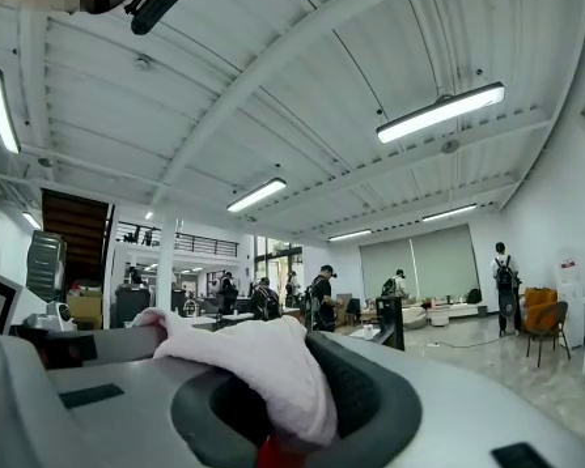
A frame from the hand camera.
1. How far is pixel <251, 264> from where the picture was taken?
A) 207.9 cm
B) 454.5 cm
B) 454.5 cm
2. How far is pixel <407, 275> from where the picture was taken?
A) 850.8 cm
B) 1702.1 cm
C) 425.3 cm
C) 425.3 cm
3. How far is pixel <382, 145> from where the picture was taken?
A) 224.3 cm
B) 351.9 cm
A) 224.3 cm
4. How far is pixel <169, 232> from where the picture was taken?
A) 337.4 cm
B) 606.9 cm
A) 337.4 cm
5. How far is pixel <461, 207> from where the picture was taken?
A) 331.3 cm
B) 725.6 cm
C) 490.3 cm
A) 331.3 cm
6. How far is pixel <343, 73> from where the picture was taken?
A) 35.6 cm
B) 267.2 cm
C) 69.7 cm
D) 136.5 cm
D) 136.5 cm
